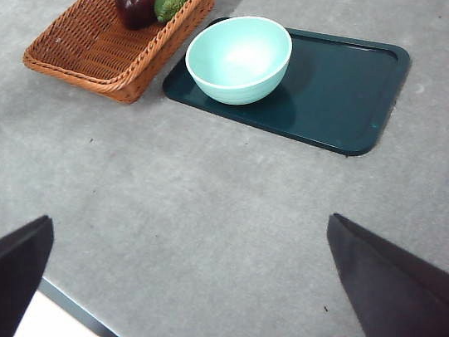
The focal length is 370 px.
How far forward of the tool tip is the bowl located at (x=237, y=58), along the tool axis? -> around 37.1 centimeters
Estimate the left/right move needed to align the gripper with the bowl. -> 6.0 centimeters right
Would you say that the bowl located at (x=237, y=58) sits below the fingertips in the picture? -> no
